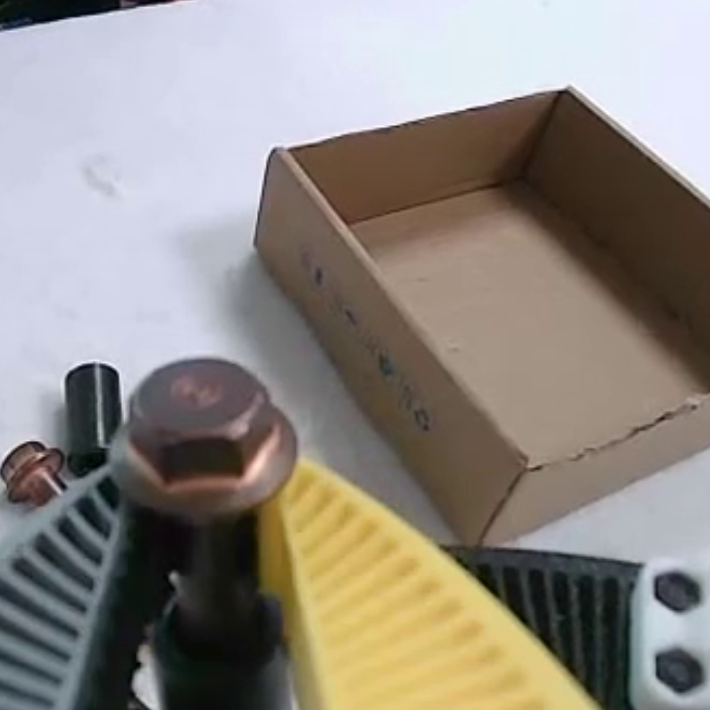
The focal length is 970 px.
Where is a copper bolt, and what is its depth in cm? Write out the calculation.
Pixel: (29, 470)
Endpoints: (1, 472), (59, 472)
Apparent size = 59 - 1 = 58 px
Actual size ≈ 2.1 cm
Depth = focal length * actual size / apparent size = 970 * 2.1 / 58 = 35.1 cm
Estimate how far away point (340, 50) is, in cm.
58.9
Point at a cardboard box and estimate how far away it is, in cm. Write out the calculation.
Pixel: (553, 323)
Endpoints: (438, 118), (672, 461)
Apparent size = sqrt((672 - 438)^2 + (461 - 118)^2) = 415 px
Actual size ≈ 18.2 cm
Depth = focal length * actual size / apparent size = 970 * 18.2 / 415 = 42.5 cm
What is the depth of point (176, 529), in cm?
11.4
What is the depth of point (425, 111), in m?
0.55
